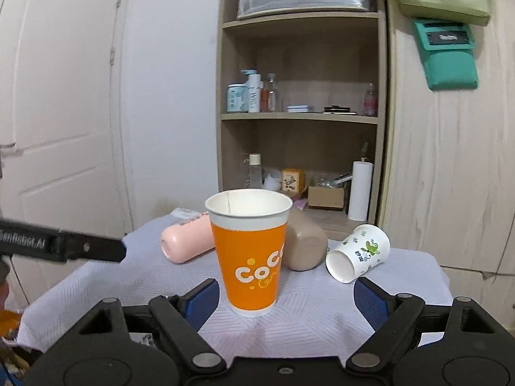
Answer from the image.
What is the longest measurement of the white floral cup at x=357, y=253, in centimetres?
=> 10.0 centimetres
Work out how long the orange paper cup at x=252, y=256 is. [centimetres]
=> 14.2 centimetres
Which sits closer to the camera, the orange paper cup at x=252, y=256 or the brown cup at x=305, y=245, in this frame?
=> The orange paper cup
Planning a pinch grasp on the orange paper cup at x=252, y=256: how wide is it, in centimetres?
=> 7.2 centimetres
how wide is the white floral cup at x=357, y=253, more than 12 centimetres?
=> No
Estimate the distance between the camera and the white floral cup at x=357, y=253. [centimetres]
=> 35.2 centimetres
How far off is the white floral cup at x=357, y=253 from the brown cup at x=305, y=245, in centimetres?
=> 7.2 centimetres
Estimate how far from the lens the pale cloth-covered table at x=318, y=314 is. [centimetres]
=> 30.9 centimetres
